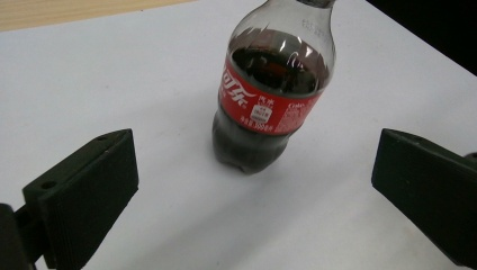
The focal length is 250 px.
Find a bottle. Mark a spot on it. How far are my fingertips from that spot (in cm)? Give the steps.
Where the fingertips would meet: at (260, 139), depth ~ 11.2 cm
Bottle: at (279, 65), depth ~ 11.9 cm
Forward = object depth - fingertip depth = 11.9 - 11.2 = 0.7 cm
Right of the fingertips ~ 1.0 cm
Down from the fingertips ~ -3.6 cm
Straight-line distance = sqrt(forward**2 + right**2 + down**2) = sqrt(0.7**2 + 1.0**2 + (-3.6)**2) = 3.8 cm
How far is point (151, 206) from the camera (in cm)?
17.7
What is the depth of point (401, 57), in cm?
36.2
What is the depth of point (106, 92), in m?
0.23
